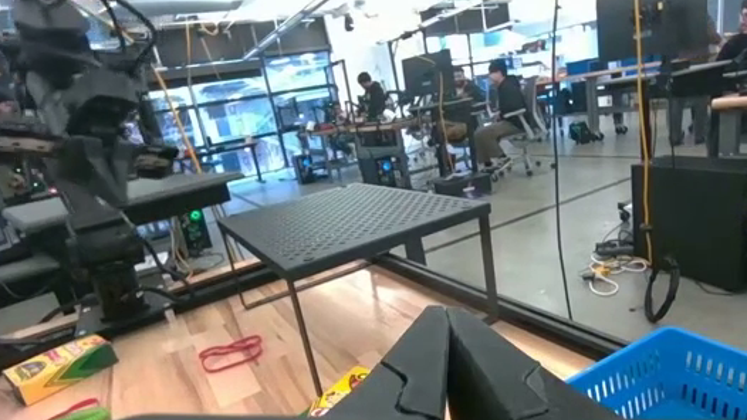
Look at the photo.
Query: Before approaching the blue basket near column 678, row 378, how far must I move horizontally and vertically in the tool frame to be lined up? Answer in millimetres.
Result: 190 mm to the right / 155 mm down
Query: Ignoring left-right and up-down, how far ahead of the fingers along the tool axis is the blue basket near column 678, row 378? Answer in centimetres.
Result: 18.7 cm
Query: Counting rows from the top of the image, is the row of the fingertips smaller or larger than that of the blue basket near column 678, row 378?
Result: smaller
